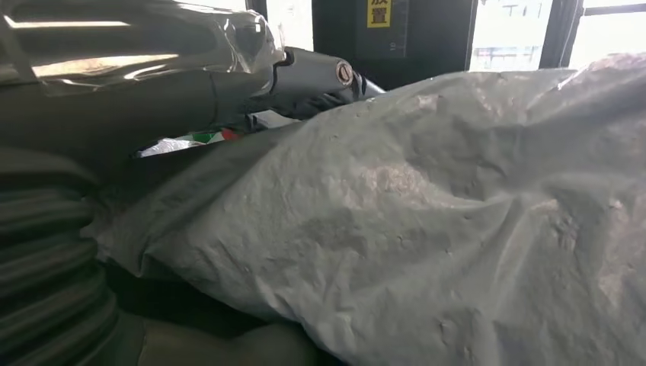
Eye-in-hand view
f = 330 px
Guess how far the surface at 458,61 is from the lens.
As far as I can tell, the surface at 458,61 is 265 mm from the camera.
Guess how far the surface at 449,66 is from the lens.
As far as I can tell, the surface at 449,66 is 269 mm from the camera.
